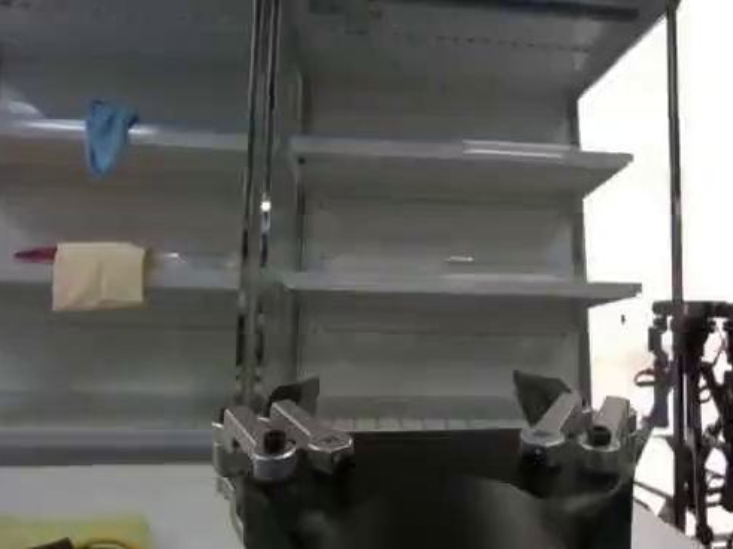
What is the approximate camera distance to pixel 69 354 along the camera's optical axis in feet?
4.982

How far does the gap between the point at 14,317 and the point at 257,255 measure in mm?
929

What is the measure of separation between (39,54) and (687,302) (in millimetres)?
2086

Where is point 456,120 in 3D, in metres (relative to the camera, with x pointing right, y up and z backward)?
(0.303, 0.518, -1.650)

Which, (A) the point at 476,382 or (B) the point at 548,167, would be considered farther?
(A) the point at 476,382

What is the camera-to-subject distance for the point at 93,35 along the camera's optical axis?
4.958 ft

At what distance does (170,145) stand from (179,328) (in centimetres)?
56.7

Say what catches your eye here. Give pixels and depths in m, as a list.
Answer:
- cream cloth (97, 275): 1.174 m

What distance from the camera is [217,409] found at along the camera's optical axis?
1.347m

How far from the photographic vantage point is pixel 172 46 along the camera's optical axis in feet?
5.076

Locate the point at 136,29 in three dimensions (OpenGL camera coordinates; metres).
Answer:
(-0.652, 0.699, -1.474)

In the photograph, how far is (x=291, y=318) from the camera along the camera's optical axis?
1.432 m

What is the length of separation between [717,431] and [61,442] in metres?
1.647

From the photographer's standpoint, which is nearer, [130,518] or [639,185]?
[130,518]

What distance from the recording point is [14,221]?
5.189ft

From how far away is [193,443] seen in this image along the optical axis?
44.55 inches

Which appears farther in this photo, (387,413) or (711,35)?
(711,35)

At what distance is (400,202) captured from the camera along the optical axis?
1.610m
